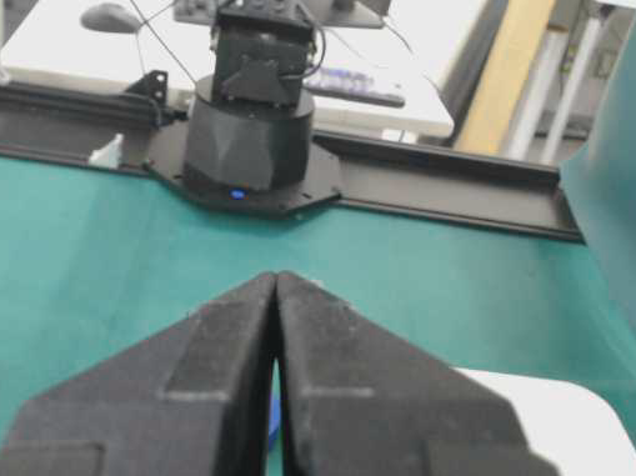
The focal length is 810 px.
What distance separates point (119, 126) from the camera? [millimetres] 889 mm
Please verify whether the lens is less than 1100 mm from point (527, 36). No
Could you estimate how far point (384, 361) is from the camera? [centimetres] 10.2 cm
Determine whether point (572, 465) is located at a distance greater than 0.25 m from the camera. Yes
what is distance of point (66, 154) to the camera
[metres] 0.796 m
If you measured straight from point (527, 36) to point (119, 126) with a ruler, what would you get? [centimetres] 151.5 cm
